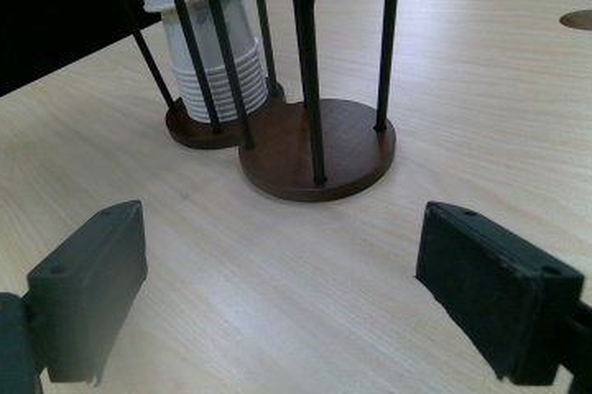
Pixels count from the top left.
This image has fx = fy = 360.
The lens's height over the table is 16 centimetres.
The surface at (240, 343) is 0 centimetres above the table.
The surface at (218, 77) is 5 centimetres above the table.
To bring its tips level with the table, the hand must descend 8 centimetres.
